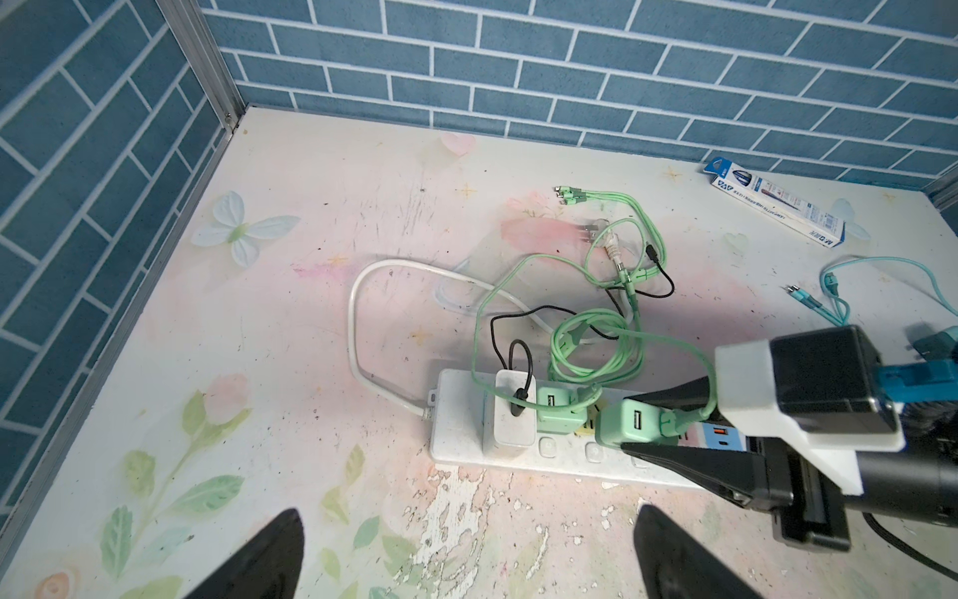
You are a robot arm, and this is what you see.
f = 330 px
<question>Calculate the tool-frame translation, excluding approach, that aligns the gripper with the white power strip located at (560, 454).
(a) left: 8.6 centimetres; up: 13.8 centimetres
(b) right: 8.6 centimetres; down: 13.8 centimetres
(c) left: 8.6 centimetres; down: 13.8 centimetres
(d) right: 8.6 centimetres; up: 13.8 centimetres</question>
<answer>(b)</answer>
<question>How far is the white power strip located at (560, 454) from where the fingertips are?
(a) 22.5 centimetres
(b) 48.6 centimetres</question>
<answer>(a)</answer>
